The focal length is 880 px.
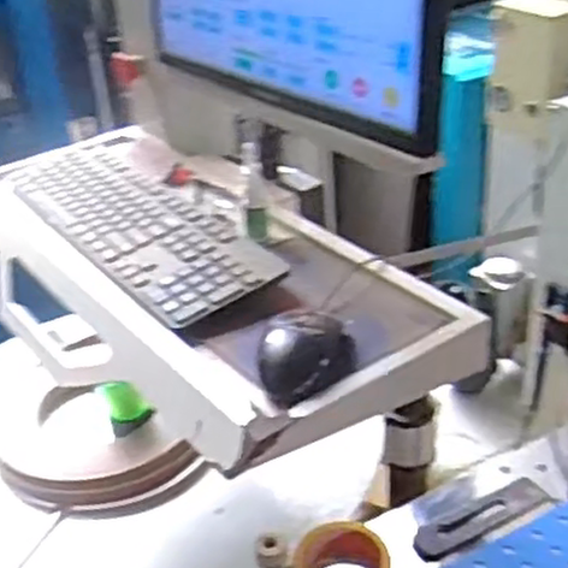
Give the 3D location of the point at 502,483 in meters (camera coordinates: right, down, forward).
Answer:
(0.238, 0.218, 0.993)

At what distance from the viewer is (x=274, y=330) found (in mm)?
713

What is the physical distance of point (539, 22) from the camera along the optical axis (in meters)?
1.286

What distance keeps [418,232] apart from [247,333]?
2093mm

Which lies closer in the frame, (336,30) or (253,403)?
(253,403)

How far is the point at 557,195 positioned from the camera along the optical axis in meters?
1.310

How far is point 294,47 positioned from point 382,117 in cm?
12.2

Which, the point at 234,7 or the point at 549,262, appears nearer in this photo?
the point at 234,7

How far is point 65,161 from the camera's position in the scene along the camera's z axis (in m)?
1.041

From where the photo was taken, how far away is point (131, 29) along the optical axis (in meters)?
1.052

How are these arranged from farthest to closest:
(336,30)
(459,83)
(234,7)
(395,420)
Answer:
1. (459,83)
2. (395,420)
3. (234,7)
4. (336,30)

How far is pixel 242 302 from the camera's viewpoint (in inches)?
30.12

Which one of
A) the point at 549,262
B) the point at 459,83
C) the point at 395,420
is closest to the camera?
the point at 395,420

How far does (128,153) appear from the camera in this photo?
1.076 metres

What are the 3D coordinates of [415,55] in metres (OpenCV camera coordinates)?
(0.106, -0.185, 0.717)

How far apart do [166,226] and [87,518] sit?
0.404m

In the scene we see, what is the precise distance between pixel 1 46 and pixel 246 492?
1.033 metres

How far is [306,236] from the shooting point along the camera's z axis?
0.874 metres

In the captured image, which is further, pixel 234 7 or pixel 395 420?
pixel 395 420

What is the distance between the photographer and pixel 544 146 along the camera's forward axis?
4.247 feet

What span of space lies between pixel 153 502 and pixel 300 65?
55.9cm

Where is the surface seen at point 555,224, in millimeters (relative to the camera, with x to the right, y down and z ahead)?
(402, -89, 1343)

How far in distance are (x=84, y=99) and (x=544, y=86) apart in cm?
100.3
